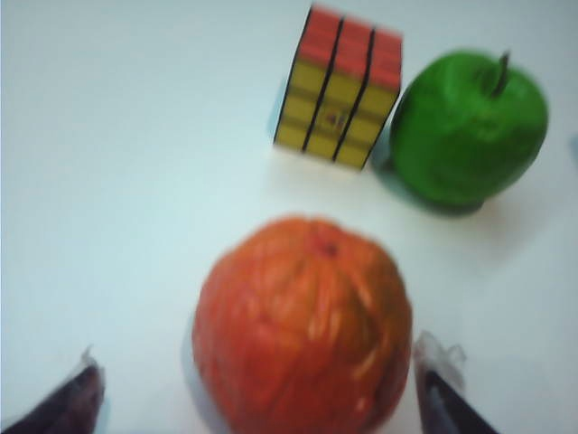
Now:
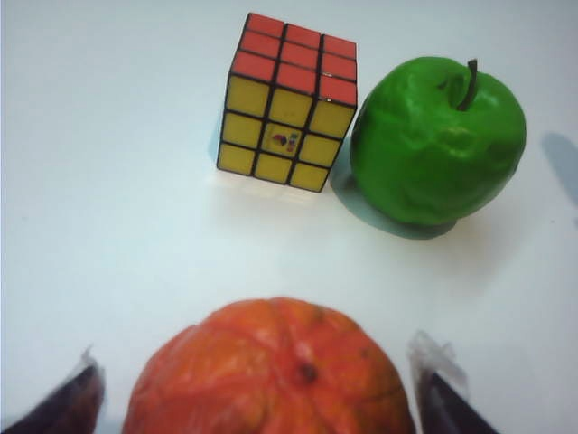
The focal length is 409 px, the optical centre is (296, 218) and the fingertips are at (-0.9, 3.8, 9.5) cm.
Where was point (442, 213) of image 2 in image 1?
[468, 192]
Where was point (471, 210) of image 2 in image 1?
[496, 190]
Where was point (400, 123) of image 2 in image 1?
[436, 108]
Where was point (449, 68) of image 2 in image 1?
[483, 62]
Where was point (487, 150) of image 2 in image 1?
[511, 134]
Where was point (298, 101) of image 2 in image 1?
[349, 86]
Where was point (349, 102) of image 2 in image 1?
[393, 88]
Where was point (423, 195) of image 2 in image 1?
[452, 173]
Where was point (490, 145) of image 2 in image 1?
[514, 129]
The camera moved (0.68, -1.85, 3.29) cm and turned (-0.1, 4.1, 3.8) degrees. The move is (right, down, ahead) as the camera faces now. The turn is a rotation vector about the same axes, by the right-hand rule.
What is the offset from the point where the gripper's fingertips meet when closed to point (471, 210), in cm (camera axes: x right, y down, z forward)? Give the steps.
Match in image 1: (496, 190)
Lens distortion: small
Without the rotation = (496, 190) rotated by (0.1, -4.1, -3.8) degrees = (459, 178)
Shift in y = 178 - 210 = -32 px
Pixels from centre = 178 - 218 = -40 px
Depth = (focal length × move down - pixels from centre × move ahead) / shift = (409 × (-1.85) - (-40) × 3.29) / (-32) = (-756.65 - (-131.6)) / (-32) = -625.05 / (-32) = 19.5 cm
Right of the camera = (x - centre x) × depth / focal length = (471 - 296) × 19.5 / 409 = 8.3 cm
Down from the camera = (y - centre y) × depth / focal length = (210 - 218) × 19.5 / 409 = -0.4 cm
Offset = (right, down, depth) - fingertips = (8.3, -0.4, 19.5) - (-0.9, 3.8, 9.5) = (9.2, -4.2, 10.0) cm
Between the fingers? no
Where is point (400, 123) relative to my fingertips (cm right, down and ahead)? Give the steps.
Match in image 1: (436, 108)
Lens distortion: small
Without the rotation = (436, 108) rotated by (0.1, -4.1, -3.8) degrees = (397, 102)
Shift in y = 102 - 123 = -21 px
Pixels from centre = 102 - 218 = -116 px
Depth = (focal length × move down - pixels from centre × move ahead) / shift = (409 × (-1.85) - (-116) × 3.29) / (-21) = (-756.65 - (-381.64)) / (-21) = -375.01 / (-21) = 17.9 cm
Right of the camera = (x - centre x) × depth / focal length = (400 - 296) × 17.9 / 409 = 4.6 cm
Down from the camera = (y - centre y) × depth / focal length = (123 - 218) × 17.9 / 409 = -4.2 cm
Offset = (right, down, depth) - fingertips = (4.6, -4.2, 17.9) - (-0.9, 3.8, 9.5) = (5.5, -8.0, 8.4) cm
Between the fingers? no
